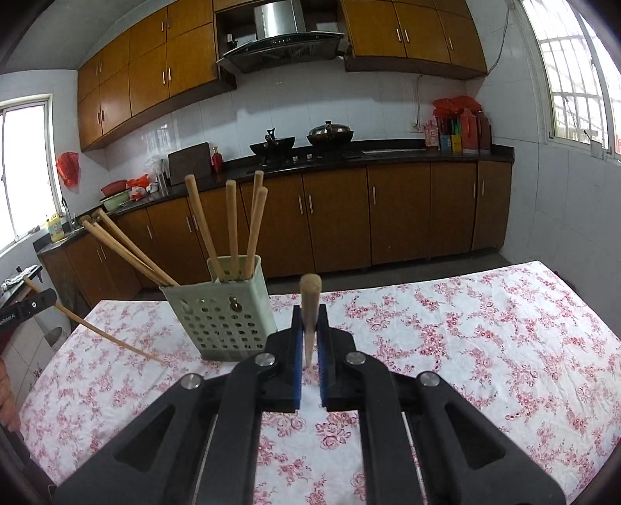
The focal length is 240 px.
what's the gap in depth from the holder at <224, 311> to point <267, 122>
Around 4.6 feet
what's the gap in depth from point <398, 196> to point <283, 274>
Around 0.8 feet
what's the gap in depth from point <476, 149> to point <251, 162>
Around 1.5 feet
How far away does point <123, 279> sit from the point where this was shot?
Around 4.8 feet
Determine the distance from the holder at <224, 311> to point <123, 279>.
Around 6.0 feet
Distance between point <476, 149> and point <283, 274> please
Around 5.6 feet
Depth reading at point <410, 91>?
Around 4.9 feet
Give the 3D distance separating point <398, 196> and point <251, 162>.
Around 3.8 feet
